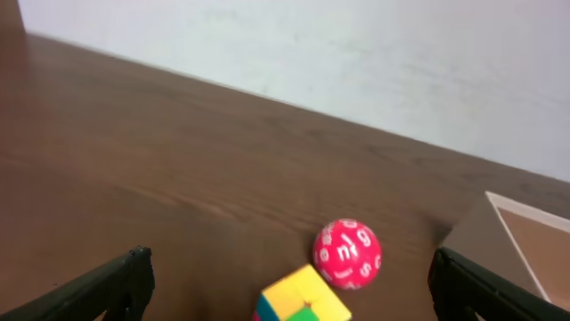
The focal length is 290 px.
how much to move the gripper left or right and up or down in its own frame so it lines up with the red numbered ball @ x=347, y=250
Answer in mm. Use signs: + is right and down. 53, 107
